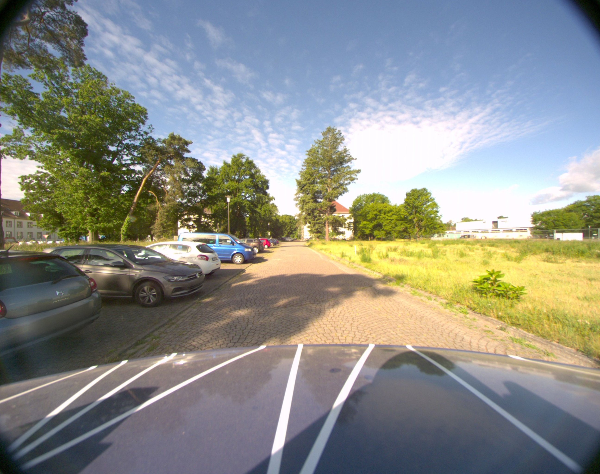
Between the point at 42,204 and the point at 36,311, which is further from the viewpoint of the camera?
the point at 42,204

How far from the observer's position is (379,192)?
76825 mm

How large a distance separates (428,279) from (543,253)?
41.4 ft

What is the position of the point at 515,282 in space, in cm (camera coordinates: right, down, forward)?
(722, 144, 709)

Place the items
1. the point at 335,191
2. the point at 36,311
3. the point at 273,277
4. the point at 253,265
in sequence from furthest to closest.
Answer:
the point at 335,191, the point at 253,265, the point at 273,277, the point at 36,311

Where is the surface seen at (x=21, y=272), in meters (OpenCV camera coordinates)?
(-3.72, 0.43, 2.80)

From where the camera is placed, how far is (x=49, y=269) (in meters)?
3.17

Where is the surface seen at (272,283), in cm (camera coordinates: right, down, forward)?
(-104, 162, 772)

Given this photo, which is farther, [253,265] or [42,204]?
[42,204]

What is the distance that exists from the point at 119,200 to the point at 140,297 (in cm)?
4046

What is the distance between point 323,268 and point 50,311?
978 centimetres

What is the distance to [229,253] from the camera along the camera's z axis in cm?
1298

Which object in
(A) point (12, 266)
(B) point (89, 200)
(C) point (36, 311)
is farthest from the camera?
(B) point (89, 200)

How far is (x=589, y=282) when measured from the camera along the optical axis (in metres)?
6.89

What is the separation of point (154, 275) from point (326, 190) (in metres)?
54.4

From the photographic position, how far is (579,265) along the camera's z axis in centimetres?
1067

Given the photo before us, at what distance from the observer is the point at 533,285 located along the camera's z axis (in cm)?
657

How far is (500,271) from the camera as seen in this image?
958 centimetres

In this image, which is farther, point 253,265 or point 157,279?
point 253,265

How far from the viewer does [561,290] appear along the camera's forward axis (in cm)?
629

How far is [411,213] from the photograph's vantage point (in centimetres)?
4803

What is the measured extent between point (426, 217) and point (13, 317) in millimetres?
46905

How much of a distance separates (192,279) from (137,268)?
1.37 metres
